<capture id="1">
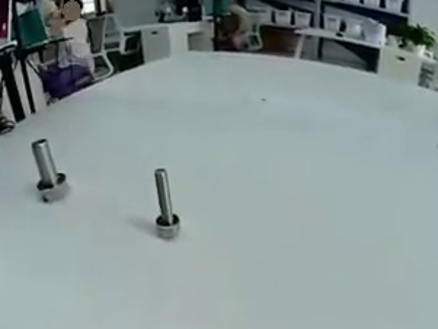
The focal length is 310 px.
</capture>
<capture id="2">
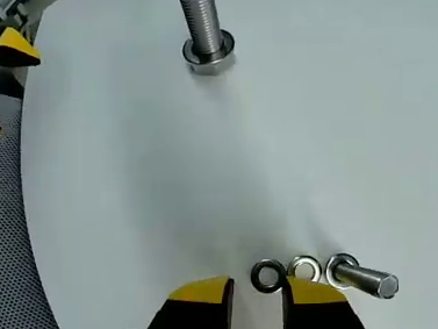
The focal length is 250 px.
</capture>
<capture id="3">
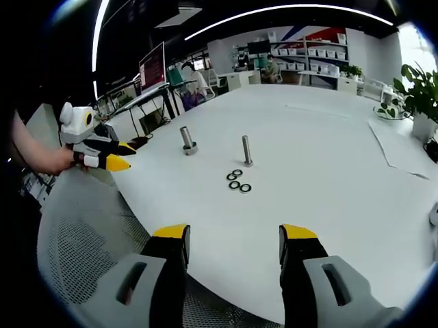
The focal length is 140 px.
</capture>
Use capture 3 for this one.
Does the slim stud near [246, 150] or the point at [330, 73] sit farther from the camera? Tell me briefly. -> It's the point at [330, 73].
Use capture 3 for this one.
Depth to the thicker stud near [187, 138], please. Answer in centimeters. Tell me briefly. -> 33.3cm.
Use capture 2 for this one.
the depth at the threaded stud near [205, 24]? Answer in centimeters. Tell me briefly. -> Somewhere near 13.5cm.
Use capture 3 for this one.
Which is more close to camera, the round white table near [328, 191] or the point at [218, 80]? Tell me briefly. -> The round white table near [328, 191] is closest.
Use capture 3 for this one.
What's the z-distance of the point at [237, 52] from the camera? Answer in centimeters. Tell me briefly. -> Around 422.3cm.
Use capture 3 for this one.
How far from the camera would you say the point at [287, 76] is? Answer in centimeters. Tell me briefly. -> Estimated at 423.9cm.
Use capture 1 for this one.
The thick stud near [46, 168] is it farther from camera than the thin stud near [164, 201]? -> Yes
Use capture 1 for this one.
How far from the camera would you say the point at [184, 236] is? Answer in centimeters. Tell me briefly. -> Somewhere near 25.9cm.
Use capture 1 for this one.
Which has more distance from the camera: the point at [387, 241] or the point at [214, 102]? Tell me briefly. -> The point at [214, 102] is further away.
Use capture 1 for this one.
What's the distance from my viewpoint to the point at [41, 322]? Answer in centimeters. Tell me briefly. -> Approximately 17.4cm.
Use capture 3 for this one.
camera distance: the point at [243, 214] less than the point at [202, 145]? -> Yes
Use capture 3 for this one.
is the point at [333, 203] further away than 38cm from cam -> No
